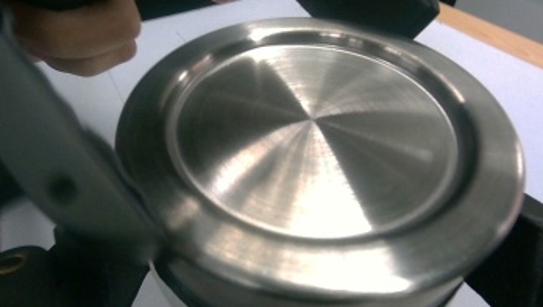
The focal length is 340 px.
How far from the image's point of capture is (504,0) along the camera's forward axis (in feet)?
5.645

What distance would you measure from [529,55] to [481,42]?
0.252 feet

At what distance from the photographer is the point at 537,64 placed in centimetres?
41.2

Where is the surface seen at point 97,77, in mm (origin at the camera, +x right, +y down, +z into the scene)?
(-182, -80, 351)

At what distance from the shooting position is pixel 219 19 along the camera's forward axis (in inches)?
17.54

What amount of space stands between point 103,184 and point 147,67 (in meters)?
0.345

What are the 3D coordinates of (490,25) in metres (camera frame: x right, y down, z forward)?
(0.312, -0.182, 0.486)

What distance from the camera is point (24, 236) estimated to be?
21.9 centimetres

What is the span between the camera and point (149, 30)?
42.4 centimetres

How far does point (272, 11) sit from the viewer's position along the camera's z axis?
18.20 inches

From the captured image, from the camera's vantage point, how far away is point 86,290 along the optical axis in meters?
0.064

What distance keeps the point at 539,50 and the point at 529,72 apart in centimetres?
11.2

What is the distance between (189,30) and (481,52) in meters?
0.346

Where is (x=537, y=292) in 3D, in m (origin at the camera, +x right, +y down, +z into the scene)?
(0.053, 0.028, 0.067)

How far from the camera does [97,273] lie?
0.208 ft

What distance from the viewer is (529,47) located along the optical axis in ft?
1.447

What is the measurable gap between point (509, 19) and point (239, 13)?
1.846 metres

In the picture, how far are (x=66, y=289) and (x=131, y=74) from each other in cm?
33.0
